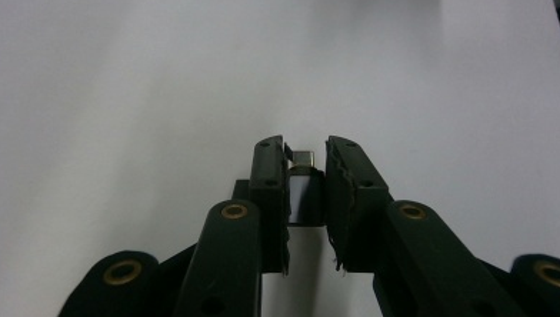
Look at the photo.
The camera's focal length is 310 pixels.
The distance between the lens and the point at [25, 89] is 0.146 meters.
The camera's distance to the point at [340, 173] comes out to 0.083 meters.
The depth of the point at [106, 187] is 0.127 meters.
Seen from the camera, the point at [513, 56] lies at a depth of 0.153 meters.
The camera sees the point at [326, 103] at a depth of 0.142 meters.
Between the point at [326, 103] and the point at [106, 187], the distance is 0.101 meters.
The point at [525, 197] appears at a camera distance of 0.126 meters.
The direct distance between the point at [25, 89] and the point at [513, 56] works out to 0.239 meters.
